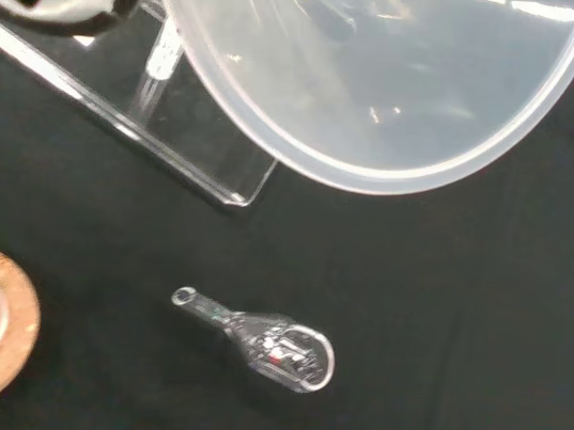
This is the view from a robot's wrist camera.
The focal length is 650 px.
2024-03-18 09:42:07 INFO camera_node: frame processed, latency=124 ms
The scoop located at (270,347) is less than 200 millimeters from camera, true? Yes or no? No.
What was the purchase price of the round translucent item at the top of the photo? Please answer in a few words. The photo cannot show that.
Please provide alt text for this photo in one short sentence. Several clear and translucent items, and part of a round orange-brown object, rest on a dark surface.
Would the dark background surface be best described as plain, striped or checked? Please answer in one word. Plain
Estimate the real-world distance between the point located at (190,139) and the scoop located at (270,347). About 148 millimeters.
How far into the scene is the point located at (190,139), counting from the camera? About 435 millimeters.
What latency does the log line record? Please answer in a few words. 124 ms
